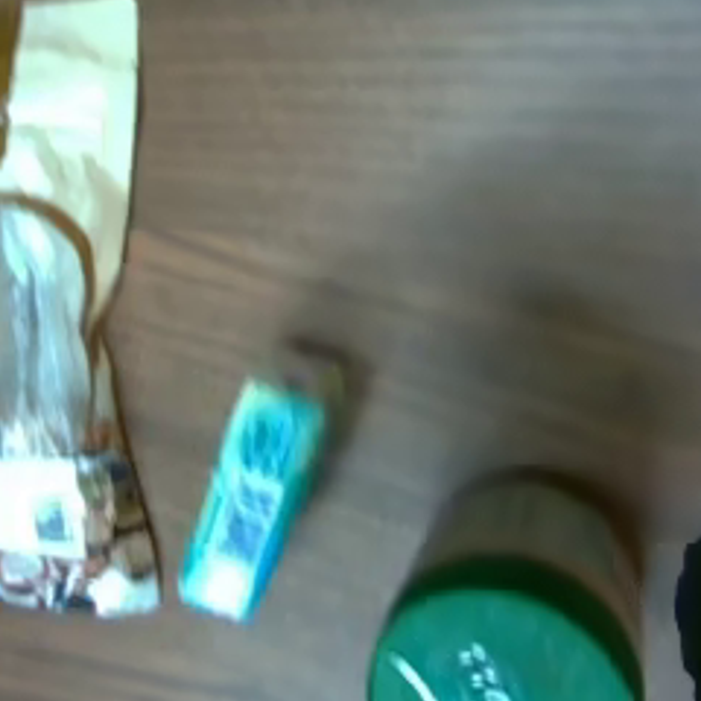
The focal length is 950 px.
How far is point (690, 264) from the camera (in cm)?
27.7
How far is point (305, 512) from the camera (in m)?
0.330
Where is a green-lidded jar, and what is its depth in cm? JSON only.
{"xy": [506, 676], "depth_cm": 22.0}
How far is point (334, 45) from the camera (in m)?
0.313
